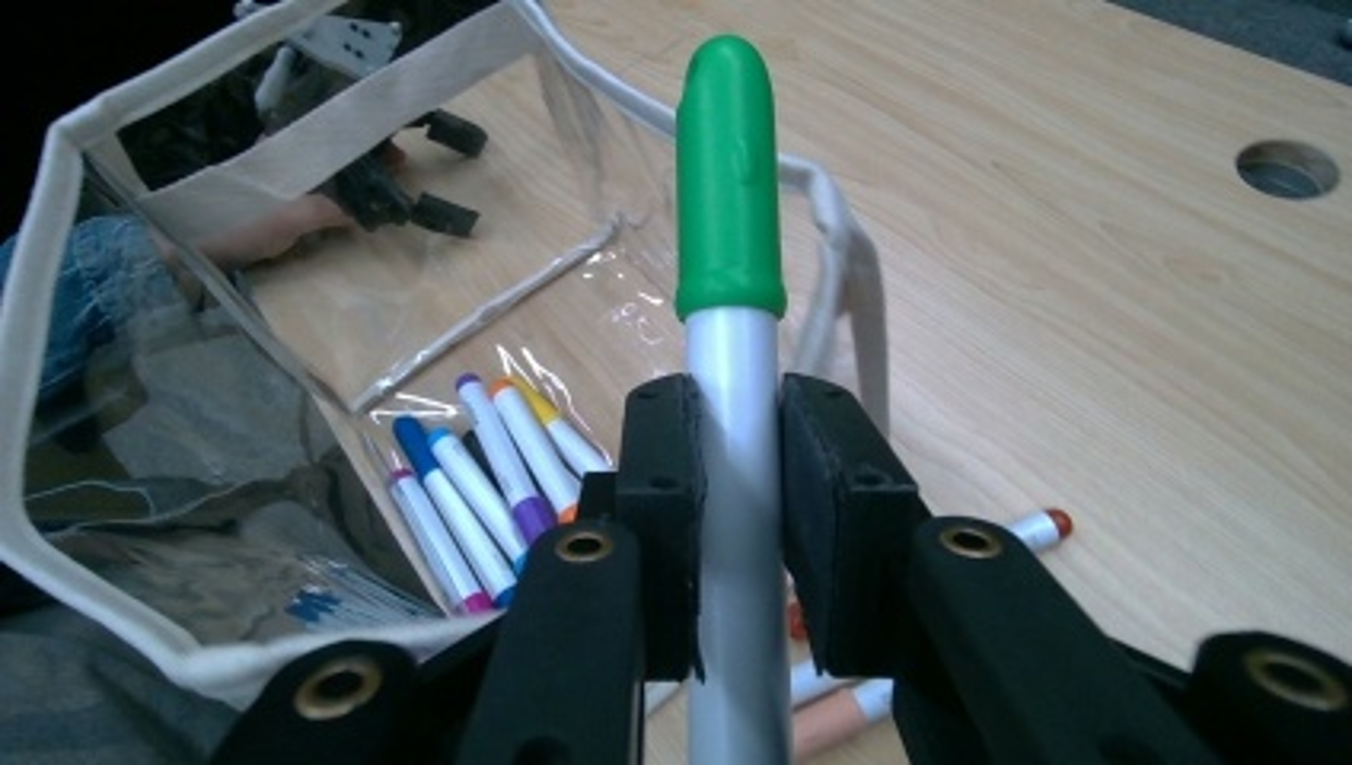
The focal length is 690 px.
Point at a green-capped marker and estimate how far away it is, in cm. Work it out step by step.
Pixel: (725, 113)
Opposite edges: (678, 179), (777, 173)
Span in the image = sqrt((777 - 678)**2 + (179 - 173)**2) = 99 px
Physical span ~ 1.8 cm
Depth = focal length * physical span / span in the image = 690 * 1.8 / 99 = 12.5 cm
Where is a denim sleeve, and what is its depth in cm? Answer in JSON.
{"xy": [116, 278], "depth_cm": 42.4}
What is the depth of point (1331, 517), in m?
0.297
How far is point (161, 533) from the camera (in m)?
0.400
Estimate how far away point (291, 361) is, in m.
0.351
